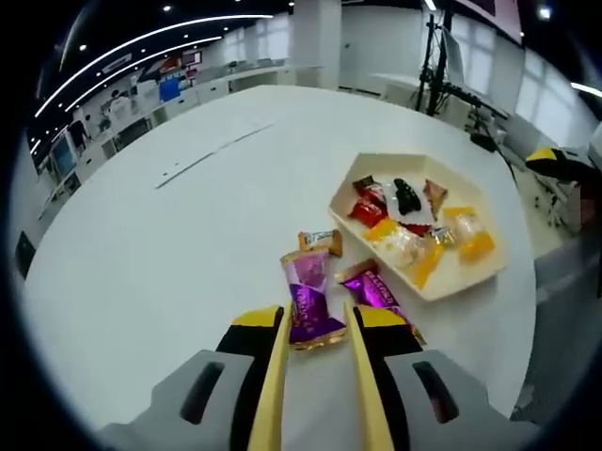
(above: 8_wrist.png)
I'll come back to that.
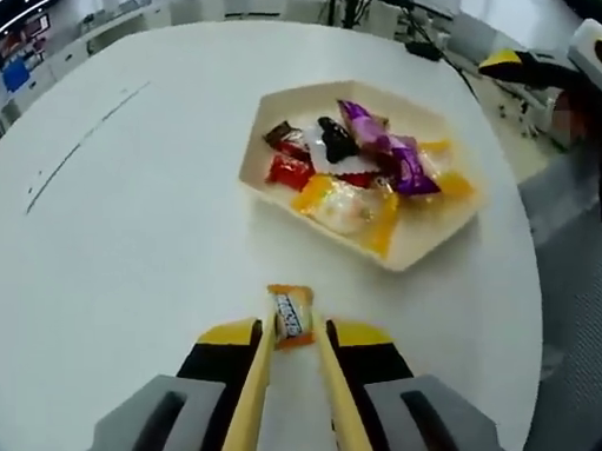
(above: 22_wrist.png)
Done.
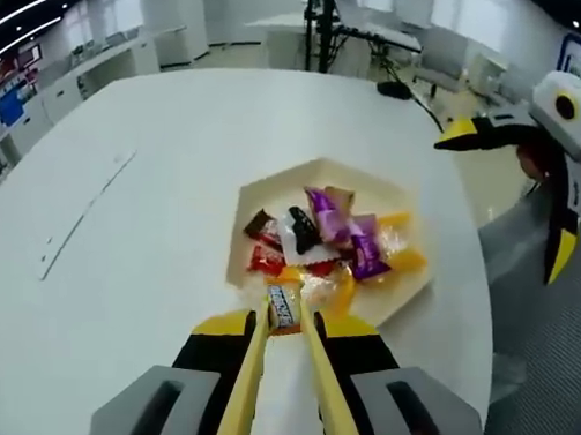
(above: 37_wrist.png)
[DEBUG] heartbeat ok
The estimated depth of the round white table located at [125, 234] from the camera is 26.4 centimeters.
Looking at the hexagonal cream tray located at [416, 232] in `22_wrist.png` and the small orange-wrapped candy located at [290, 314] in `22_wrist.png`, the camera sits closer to the small orange-wrapped candy.
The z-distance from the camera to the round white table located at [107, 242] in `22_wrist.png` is 16.0 centimeters.
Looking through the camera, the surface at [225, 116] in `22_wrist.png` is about 25.1 centimeters away.
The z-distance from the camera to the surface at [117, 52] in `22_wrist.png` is 47.0 centimeters.
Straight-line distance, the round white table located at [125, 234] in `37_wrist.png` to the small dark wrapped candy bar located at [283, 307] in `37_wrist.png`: 25.0 centimeters.
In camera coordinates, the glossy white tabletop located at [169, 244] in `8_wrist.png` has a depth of 18.6 centimeters.
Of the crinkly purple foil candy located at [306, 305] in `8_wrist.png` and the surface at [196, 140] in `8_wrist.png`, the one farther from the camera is the surface at [196, 140] in `8_wrist.png`.
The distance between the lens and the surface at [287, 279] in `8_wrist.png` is 15.1 centimeters.
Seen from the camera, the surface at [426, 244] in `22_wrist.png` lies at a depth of 15.4 centimeters.
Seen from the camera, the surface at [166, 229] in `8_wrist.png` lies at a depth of 20.1 centimeters.
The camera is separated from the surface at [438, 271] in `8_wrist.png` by 15.9 centimeters.
